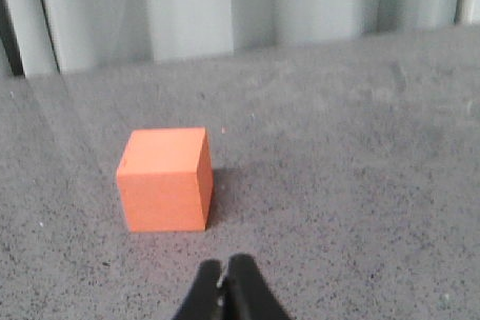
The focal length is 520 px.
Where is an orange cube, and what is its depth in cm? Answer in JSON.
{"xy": [163, 173], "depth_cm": 37.4}
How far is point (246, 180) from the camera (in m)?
0.45
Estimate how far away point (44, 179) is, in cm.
48.3
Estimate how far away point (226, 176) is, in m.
0.46
